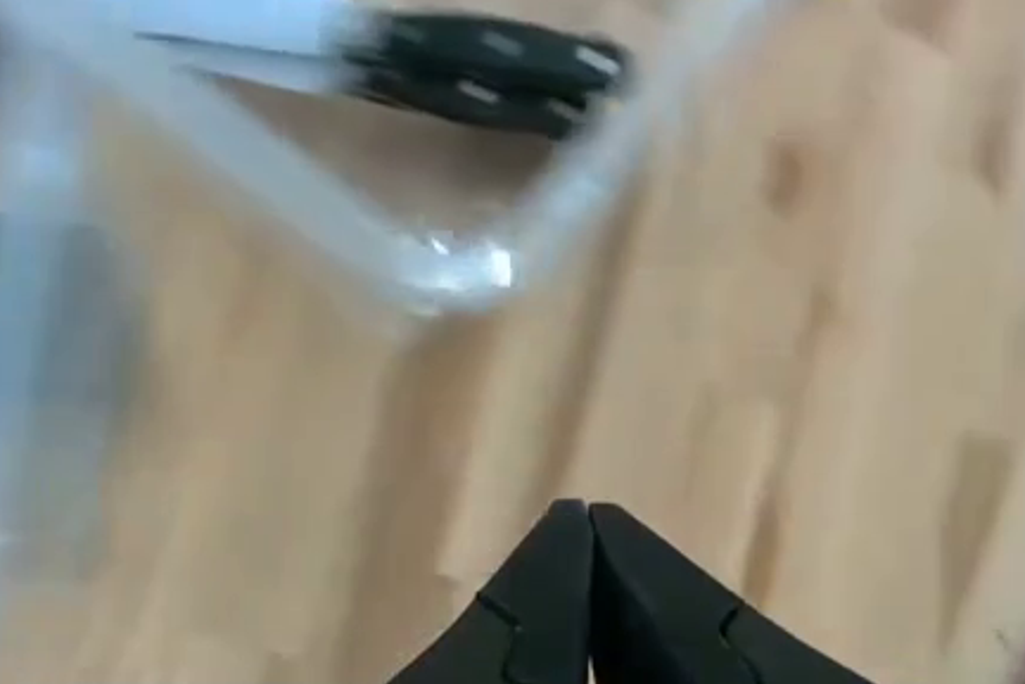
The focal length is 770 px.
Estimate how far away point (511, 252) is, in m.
0.34
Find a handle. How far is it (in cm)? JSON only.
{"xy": [513, 55], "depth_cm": 29.9}
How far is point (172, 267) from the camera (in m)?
0.32
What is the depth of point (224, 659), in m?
0.30
